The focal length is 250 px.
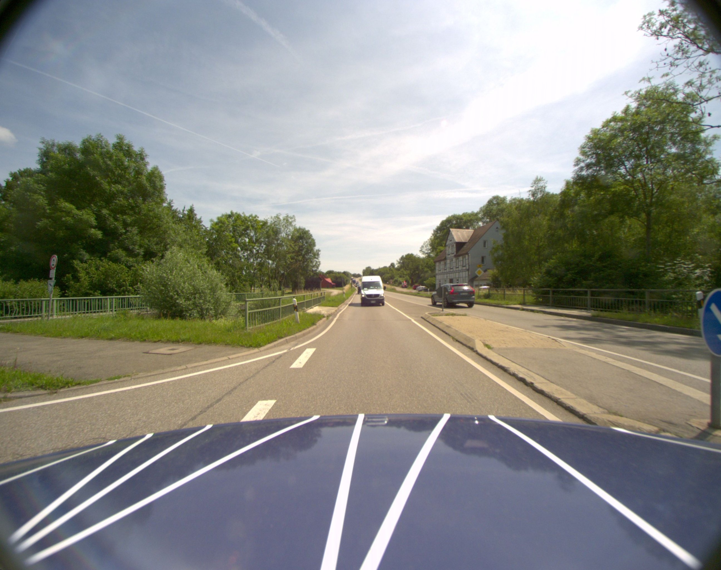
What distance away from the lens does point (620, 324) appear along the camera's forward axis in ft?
29.4

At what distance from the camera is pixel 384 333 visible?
29.7 ft

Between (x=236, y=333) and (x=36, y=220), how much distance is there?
2496 centimetres

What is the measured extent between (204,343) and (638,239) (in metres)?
29.3

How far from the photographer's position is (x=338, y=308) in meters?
18.3

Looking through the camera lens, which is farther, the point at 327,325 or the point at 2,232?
the point at 2,232

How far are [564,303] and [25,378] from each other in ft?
71.4

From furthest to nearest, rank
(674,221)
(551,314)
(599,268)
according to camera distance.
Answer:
(674,221) > (599,268) > (551,314)

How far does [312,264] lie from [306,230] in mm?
7425

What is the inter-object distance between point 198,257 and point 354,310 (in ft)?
50.8

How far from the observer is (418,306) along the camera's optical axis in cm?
2018

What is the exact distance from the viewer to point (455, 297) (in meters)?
15.5

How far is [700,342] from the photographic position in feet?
7.01

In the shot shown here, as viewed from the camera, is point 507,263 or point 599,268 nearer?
point 599,268

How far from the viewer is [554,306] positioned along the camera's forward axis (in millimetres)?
15954

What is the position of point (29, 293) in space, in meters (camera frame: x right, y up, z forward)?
(-18.43, -0.31, 14.02)

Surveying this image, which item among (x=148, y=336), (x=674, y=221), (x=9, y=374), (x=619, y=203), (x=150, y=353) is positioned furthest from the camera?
(x=674, y=221)

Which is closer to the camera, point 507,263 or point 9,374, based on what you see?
point 9,374

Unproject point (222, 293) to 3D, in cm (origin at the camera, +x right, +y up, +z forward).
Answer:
(-728, -30, 1327)

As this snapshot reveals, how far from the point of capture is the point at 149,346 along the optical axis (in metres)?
7.02

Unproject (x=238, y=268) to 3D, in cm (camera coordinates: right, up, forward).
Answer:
(-1428, 225, 2922)

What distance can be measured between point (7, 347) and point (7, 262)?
18.5 m

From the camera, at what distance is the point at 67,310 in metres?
16.9
